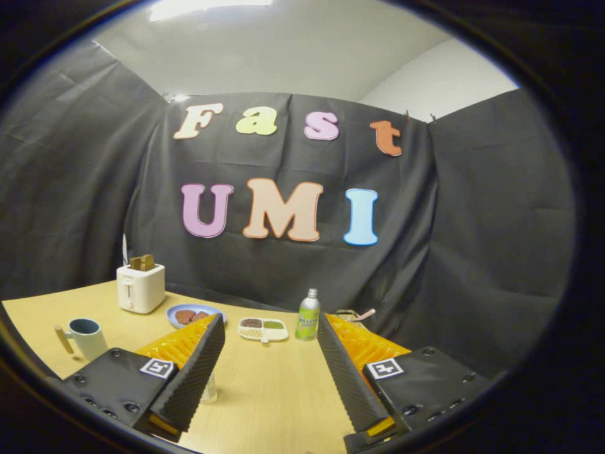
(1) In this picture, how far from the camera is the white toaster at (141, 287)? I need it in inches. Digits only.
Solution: 18.7
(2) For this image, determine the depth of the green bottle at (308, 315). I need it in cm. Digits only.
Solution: 54.8
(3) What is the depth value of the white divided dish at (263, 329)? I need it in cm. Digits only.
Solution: 56.3
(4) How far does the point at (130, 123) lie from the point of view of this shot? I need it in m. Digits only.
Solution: 0.771
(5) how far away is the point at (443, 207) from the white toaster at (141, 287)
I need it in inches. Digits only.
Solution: 50.6
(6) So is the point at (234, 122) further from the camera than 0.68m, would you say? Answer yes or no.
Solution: Yes
